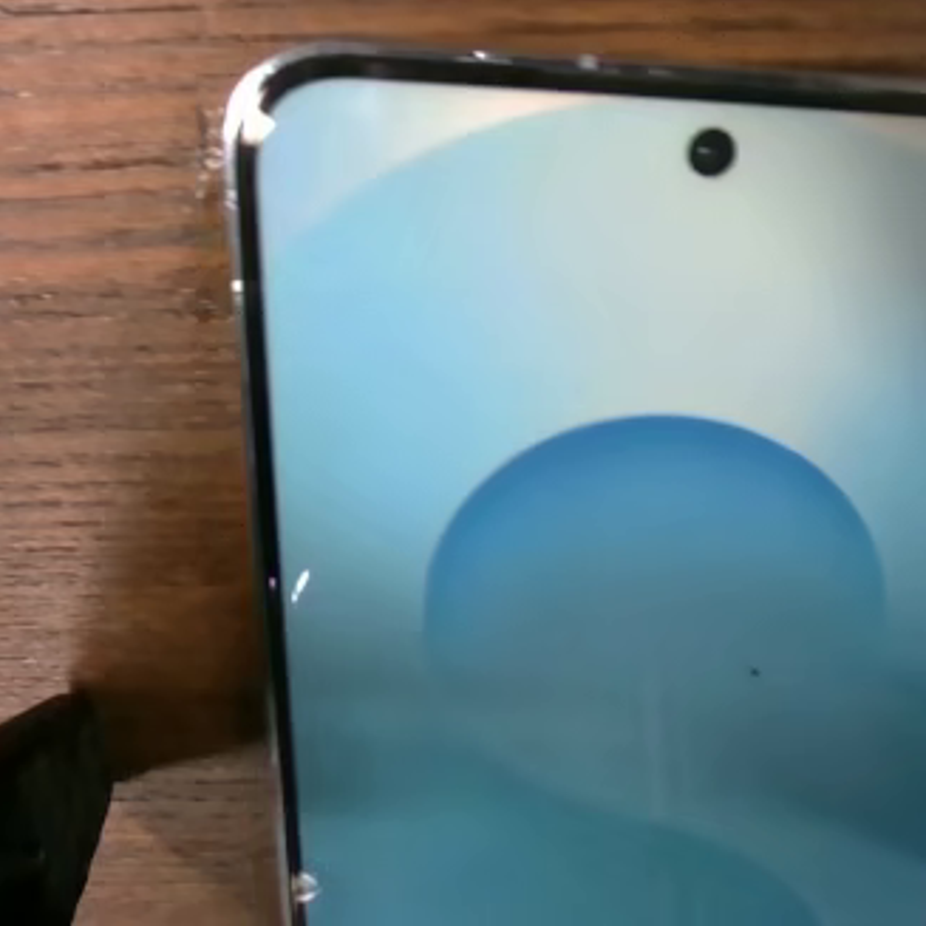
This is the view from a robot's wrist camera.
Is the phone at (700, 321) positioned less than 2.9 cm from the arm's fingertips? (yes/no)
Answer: no
